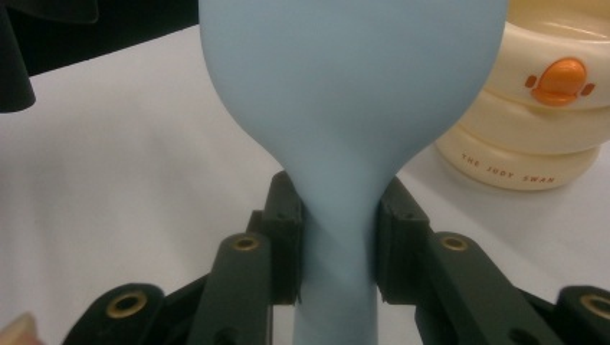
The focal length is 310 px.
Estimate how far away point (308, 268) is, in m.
0.08
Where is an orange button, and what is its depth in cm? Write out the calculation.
Pixel: (561, 79)
Edges: (545, 70), (577, 94)
Size in pixels = √((577 − 545)² + (94 − 70)²) = 40 px
Physical size ≈ 1.9 cm
Distance = focal length × physical size / size in pixels = 310 × 1.9 / 40 = 14.7 cm
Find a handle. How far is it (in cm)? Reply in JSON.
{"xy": [335, 252], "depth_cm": 8.1}
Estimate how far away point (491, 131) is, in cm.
18.3
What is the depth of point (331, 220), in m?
0.08
